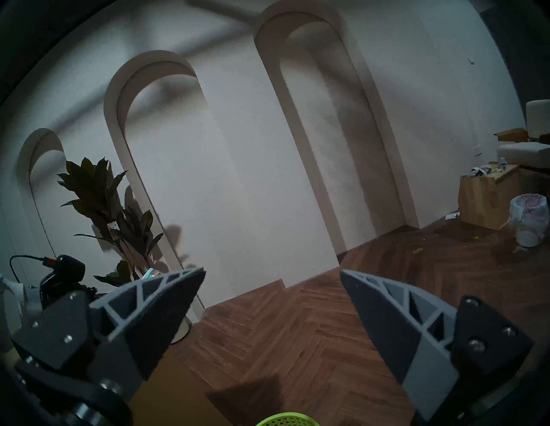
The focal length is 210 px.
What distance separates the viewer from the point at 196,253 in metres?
1.830

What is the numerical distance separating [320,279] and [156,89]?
208.4cm

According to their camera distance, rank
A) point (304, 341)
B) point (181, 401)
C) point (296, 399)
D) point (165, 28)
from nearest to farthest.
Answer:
1. point (181, 401)
2. point (296, 399)
3. point (304, 341)
4. point (165, 28)

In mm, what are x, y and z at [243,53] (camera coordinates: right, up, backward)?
(-216, 1200, -1440)

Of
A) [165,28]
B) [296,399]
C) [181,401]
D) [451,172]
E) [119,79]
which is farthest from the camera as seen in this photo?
[451,172]

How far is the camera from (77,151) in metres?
1.441

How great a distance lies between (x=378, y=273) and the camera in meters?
1.393

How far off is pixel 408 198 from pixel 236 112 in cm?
160.3

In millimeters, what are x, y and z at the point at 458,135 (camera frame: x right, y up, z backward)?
(1732, 715, -1639)

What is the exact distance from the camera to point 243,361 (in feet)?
3.633

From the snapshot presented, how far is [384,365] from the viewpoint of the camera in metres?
0.769

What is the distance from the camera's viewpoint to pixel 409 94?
1559 millimetres

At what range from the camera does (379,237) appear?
188.5 cm

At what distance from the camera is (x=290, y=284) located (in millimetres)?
1717

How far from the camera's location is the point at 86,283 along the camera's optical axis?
179.6cm

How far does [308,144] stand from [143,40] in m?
1.609

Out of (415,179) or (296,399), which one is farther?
(415,179)

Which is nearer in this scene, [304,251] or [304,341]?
[304,341]

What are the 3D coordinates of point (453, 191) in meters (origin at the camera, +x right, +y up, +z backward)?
(1.676, 0.193, -1.706)

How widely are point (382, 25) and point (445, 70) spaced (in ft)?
2.405

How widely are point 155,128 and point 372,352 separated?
2116 mm

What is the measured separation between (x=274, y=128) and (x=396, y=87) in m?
1.087

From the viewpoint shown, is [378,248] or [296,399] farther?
[378,248]
